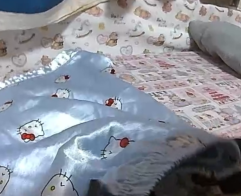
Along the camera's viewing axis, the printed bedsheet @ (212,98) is 36.8cm out.
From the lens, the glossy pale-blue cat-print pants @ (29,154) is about 19.0cm away.
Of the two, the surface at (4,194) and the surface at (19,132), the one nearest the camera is the surface at (4,194).
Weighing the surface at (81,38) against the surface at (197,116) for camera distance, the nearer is the surface at (197,116).
